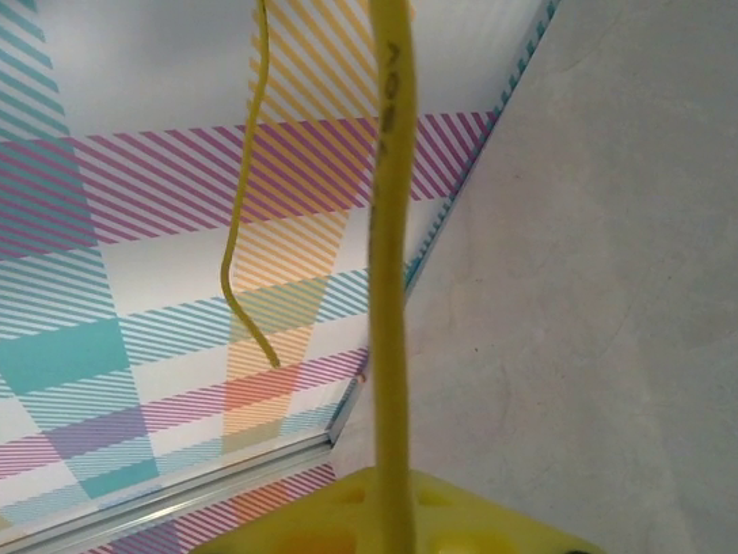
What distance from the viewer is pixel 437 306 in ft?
1.552

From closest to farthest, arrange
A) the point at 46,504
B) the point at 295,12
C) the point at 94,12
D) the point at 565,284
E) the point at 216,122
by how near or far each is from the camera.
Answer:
the point at 94,12, the point at 295,12, the point at 216,122, the point at 565,284, the point at 46,504

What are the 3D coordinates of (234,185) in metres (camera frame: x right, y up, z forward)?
(-0.085, 0.057, 0.340)

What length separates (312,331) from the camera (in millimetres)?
560

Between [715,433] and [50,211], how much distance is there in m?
0.372

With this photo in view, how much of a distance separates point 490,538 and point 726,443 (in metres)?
0.250

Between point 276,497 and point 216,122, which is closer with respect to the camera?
point 216,122

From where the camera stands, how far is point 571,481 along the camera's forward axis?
0.359 meters

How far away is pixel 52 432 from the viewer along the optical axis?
1.696 feet

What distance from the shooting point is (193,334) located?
0.470 meters

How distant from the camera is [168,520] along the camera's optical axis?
802mm

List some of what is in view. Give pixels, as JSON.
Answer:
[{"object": "yellow cable", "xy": [387, 239]}]

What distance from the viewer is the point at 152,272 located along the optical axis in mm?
379

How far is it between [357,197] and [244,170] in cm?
9.8

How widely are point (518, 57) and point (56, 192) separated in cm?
28.3

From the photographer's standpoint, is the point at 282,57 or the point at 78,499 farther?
the point at 78,499

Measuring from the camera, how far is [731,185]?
0.231 m

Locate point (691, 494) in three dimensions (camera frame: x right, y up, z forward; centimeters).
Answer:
(17.4, -11.7, 27.6)
